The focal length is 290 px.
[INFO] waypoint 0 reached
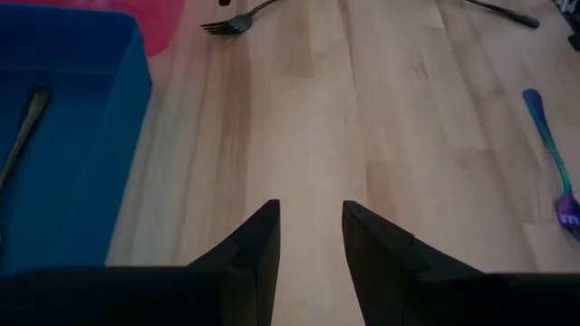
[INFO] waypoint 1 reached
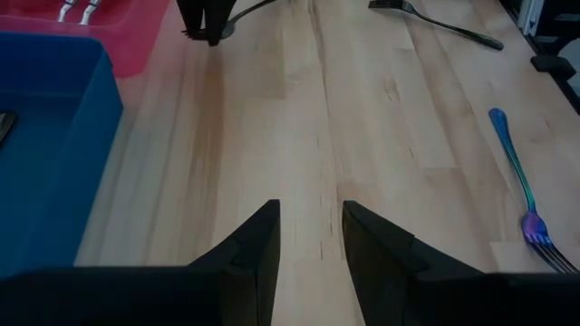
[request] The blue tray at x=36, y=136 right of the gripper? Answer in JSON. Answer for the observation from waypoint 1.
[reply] {"value": false}
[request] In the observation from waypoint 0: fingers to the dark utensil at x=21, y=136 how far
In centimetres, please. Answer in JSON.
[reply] {"value_cm": 28.8}
